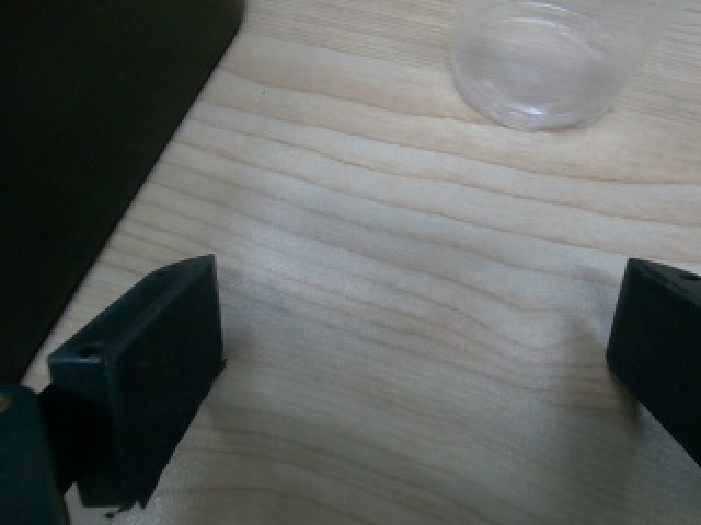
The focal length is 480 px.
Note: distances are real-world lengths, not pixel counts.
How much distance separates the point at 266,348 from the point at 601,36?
0.441ft

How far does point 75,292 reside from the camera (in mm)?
109

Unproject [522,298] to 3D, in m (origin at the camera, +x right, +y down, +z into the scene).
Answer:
(0.038, 0.008, 0.104)

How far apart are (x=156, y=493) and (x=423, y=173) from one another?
91mm

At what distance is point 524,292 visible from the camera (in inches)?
4.14

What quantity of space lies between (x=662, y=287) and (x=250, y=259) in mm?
82

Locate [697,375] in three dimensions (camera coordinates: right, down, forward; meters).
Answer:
(0.051, 0.017, 0.067)

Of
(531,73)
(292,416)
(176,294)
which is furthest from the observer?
(531,73)

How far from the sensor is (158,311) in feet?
0.226

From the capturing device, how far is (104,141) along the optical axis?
0.347 ft

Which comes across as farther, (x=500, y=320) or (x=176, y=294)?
(x=500, y=320)

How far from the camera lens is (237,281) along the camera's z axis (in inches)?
4.31

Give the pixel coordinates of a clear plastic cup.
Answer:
(542, 57)

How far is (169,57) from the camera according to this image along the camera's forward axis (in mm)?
120

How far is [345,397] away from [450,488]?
26 mm

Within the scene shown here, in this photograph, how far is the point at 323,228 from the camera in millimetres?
115

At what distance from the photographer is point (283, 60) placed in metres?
0.143

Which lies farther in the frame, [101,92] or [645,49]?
[645,49]
